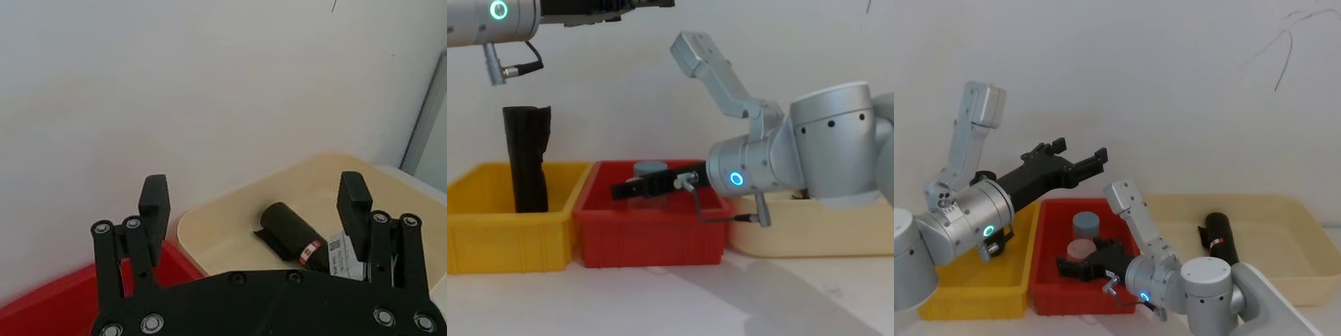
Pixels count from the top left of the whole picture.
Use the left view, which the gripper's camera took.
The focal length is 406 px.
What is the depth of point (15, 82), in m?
0.289
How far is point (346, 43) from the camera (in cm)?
57.5
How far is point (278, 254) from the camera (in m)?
0.543
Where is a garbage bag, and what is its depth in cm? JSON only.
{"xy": [288, 229], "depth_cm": 53.7}
